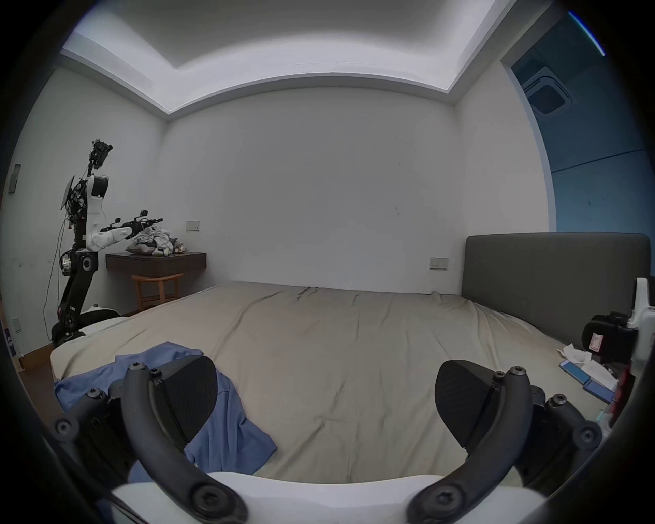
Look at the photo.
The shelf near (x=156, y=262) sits 97.0 centimeters from the camera.
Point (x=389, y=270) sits 146.2 centimeters from the camera.
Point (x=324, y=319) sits 88.5 centimeters from the camera.
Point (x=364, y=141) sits 137.4 centimeters from the camera.
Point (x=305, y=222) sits 146.5 centimeters from the camera.
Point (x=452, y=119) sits 128.2 centimeters from the camera.
